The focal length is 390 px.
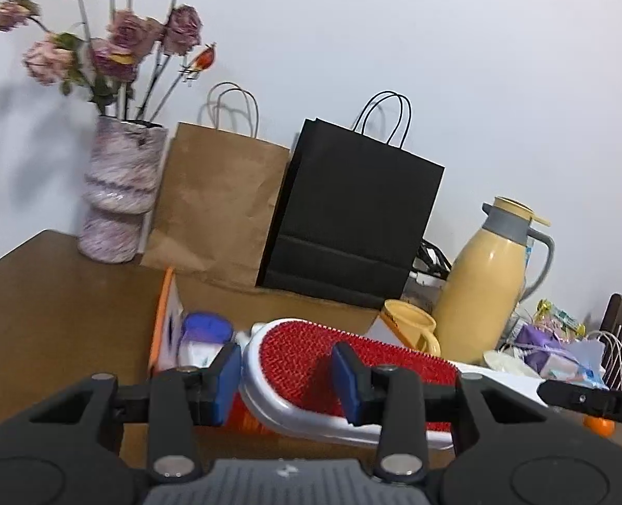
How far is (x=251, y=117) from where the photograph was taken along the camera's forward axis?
0.67 metres

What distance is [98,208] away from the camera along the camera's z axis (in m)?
0.56

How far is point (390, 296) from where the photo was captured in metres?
0.70

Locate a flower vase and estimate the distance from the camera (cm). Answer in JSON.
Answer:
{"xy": [119, 202], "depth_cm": 55.5}

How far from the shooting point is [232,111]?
658 millimetres

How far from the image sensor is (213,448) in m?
0.31

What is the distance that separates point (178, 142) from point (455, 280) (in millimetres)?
534

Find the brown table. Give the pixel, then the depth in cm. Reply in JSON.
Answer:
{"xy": [5, 326], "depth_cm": 33.3}

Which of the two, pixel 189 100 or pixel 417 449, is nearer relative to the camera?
pixel 417 449

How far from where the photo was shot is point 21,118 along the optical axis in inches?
22.63

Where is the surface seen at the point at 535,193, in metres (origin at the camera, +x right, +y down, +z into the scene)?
(0.550, -0.144, 0.829)

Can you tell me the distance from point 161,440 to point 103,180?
0.57m

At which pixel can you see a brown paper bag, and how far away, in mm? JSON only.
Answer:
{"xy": [213, 207], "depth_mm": 641}

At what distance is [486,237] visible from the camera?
2.018 ft

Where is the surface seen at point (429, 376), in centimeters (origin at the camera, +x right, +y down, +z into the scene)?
(5.9, 6.0, 17.8)

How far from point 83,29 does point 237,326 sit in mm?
612

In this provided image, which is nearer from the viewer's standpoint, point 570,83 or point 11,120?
point 11,120

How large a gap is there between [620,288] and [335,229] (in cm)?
108.4

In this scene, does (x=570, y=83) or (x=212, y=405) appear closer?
(x=212, y=405)

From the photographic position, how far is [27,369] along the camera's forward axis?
0.971 feet

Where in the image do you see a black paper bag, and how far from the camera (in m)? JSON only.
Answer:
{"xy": [354, 212], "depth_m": 0.646}
